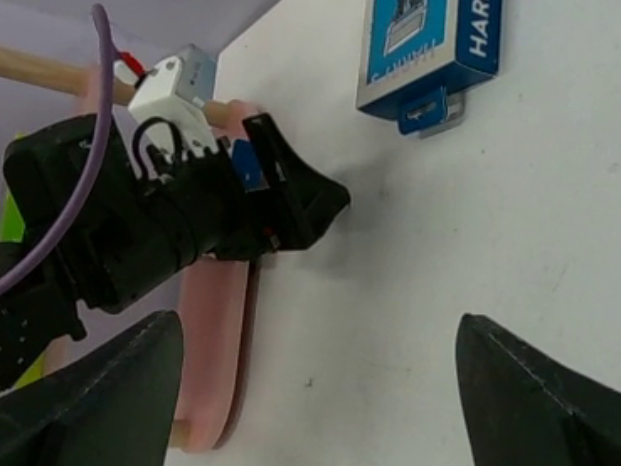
**camera to the spot at <88, 372> distance pls
I need it in cm. Leave out the unit.**
10.4

**how far away is the spot at <46, 157> from the camera in this shot
I need it in cm. Leave out the unit.**
38.2

**Distance of the spot at <349, 177> from the lens? I need it in cm. Leave out the unit.**
54.6

